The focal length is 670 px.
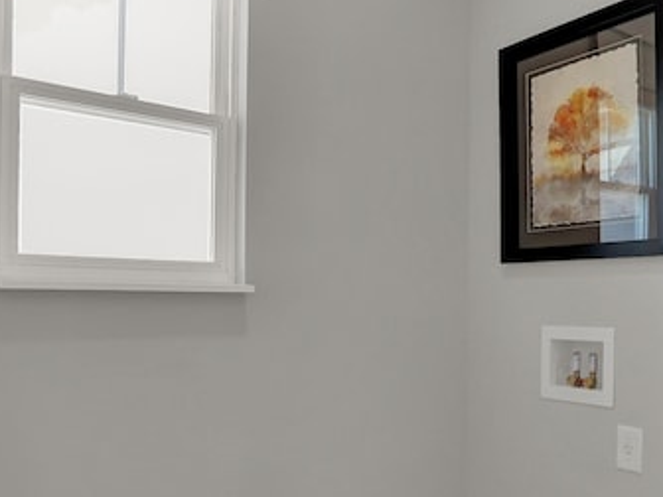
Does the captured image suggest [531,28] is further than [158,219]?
Yes

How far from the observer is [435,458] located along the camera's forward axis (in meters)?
2.30

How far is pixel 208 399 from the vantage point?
186cm

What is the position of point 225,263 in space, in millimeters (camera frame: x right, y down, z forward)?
(-298, 46, 1963)

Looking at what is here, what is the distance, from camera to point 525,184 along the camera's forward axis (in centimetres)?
222

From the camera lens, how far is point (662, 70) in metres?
1.81

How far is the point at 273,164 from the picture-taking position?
2019 millimetres

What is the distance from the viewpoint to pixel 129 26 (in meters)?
1.89

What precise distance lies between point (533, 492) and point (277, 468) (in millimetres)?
856

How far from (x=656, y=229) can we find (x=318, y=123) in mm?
1047

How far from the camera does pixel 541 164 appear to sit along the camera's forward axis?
217cm

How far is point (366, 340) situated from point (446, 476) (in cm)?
62

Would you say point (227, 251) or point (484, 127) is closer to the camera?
point (227, 251)

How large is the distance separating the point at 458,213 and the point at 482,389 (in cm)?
64

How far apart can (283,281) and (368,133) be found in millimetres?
576

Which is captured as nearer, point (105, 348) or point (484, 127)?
point (105, 348)

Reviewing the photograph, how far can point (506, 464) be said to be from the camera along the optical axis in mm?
2221

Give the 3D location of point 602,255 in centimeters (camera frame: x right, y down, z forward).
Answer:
(82, 2, 195)

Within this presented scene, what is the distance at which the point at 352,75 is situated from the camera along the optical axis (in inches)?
86.1

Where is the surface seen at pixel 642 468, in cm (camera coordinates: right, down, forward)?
(89, 63, 180)

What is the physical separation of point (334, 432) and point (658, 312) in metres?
1.03
